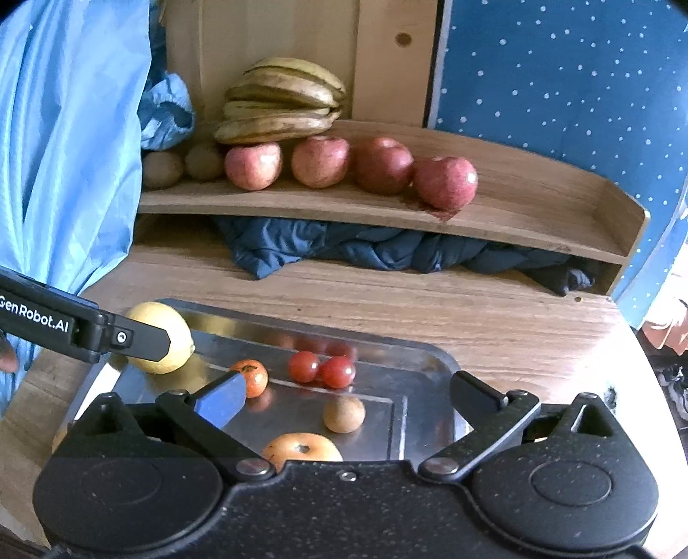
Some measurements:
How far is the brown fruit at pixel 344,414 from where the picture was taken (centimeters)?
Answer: The z-distance from the camera to the brown fruit at pixel 344,414 is 20.4 cm.
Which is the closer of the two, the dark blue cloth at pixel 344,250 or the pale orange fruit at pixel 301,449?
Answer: Looking at the dark blue cloth at pixel 344,250 and the pale orange fruit at pixel 301,449, what sits nearer the lens is the pale orange fruit.
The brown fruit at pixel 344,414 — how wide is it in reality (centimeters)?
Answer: To fit around the brown fruit at pixel 344,414, the fingers should spread 2.9 cm.
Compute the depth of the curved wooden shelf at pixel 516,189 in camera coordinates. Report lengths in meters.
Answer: The curved wooden shelf at pixel 516,189 lies at roughly 0.375 m from the camera.
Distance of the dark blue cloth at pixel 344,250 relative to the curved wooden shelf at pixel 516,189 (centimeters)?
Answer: The Euclidean distance from the curved wooden shelf at pixel 516,189 to the dark blue cloth at pixel 344,250 measures 25.1 cm.
